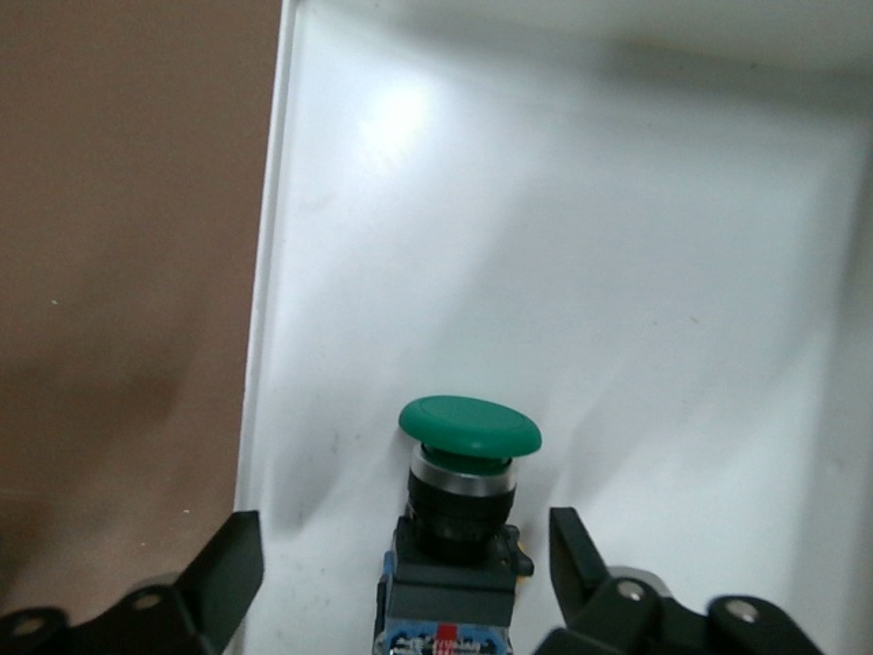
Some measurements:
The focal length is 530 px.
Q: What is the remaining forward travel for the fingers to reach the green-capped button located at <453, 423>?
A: Close to 0.5 centimeters.
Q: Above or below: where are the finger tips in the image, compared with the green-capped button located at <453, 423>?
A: In the image, the finger tips are below the green-capped button located at <453, 423>.
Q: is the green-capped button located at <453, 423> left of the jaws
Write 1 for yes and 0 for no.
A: 0
